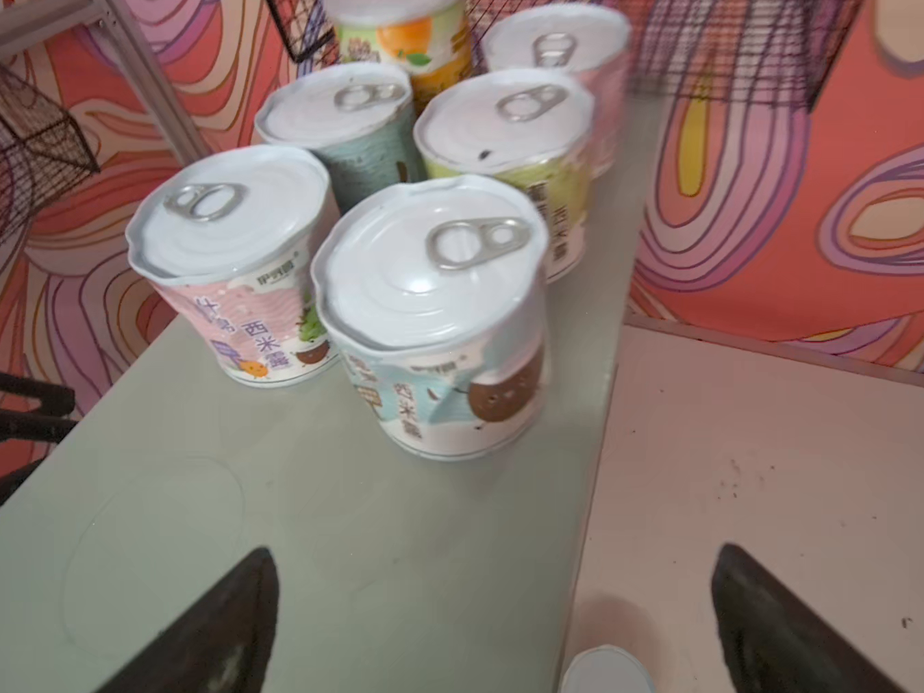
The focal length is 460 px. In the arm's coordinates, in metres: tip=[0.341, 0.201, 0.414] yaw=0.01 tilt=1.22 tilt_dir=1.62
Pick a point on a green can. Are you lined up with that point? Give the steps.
Green can: at (343, 113)
Going straight down, the gripper lands at: (502, 630)
Offset right in the image ≈ -0.062 m
Offset up in the image ≈ 0.182 m
Image right, in the arm's axes = (cos(yaw), sin(yaw)) = (cos(0.01), sin(0.01)) = (1.000, 0.010)
Image up, in the arm's axes = (-sin(yaw), cos(yaw)) = (-0.010, 1.000)
Move = offset right × image right + offset up × image up = -0.062 × (1.000, 0.010) + 0.182 × (-0.010, 1.000) = (-0.064, 0.181) m
Target = tip + move = (0.341, 0.201) + (-0.064, 0.181) = (0.277, 0.382) m
Distance to move = √((-0.064)² + 0.181²) = 0.192 m
Lined up (within 0.02 m)? 0.192 ≥ 0.02, so no
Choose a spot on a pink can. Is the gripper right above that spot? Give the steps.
Pink can: at (229, 230)
Going straight down, the gripper lands at: (502, 630)
Offset right in the image ≈ -0.092 m
Offset up in the image ≈ 0.109 m
Image right, in the arm's axes = (cos(yaw), sin(yaw)) = (cos(0.01), sin(0.01)) = (1.000, 0.010)
Image up, in the arm's axes = (-sin(yaw), cos(yaw)) = (-0.010, 1.000)
Move = offset right × image right + offset up × image up = -0.092 × (1.000, 0.010) + 0.109 × (-0.010, 1.000) = (-0.093, 0.108) m
Target = tip + move = (0.341, 0.201) + (-0.093, 0.108) = (0.248, 0.309) m
Distance to move = √((-0.093)² + 0.108²) = 0.143 m
Lined up (within 0.02 m)? 0.143 ≥ 0.02, so no
